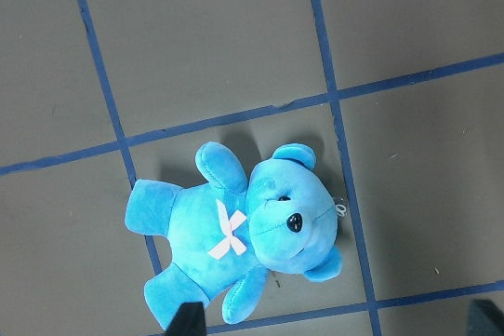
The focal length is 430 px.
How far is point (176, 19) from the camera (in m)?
0.45
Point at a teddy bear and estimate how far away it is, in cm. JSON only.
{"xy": [241, 235], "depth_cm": 41.9}
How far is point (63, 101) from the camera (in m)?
0.48
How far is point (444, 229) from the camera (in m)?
0.46
